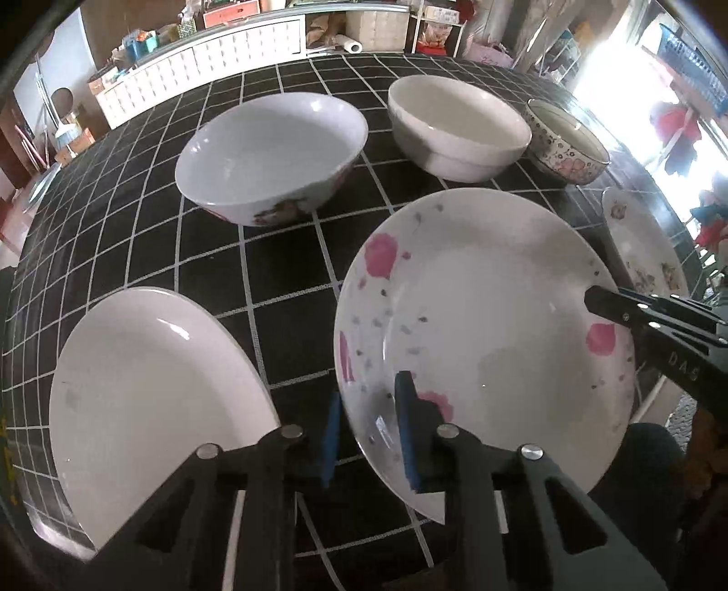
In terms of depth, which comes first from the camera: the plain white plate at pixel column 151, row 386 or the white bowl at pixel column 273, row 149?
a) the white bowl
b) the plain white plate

b

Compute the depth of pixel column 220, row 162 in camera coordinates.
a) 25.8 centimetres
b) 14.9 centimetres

b

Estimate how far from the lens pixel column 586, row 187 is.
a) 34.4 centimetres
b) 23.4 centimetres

b

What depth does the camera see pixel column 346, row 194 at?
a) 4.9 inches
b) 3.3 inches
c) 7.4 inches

c

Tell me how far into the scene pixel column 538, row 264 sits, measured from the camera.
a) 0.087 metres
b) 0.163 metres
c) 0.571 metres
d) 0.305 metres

b

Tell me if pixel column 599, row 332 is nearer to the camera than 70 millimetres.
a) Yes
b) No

b

